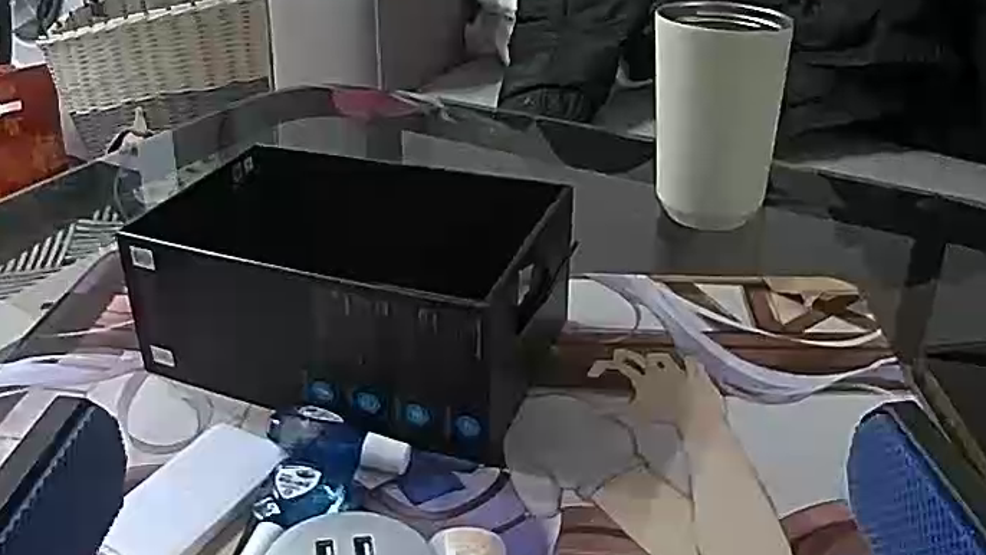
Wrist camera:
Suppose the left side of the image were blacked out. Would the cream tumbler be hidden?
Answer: no
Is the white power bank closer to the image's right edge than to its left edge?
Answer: no
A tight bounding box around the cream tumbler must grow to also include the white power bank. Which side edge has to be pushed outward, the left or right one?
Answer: left
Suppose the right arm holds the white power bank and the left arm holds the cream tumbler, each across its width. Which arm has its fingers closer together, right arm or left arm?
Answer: right arm
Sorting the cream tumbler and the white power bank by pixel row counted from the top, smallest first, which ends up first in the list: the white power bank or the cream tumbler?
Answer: the cream tumbler
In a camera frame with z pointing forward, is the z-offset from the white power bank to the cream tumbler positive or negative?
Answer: positive
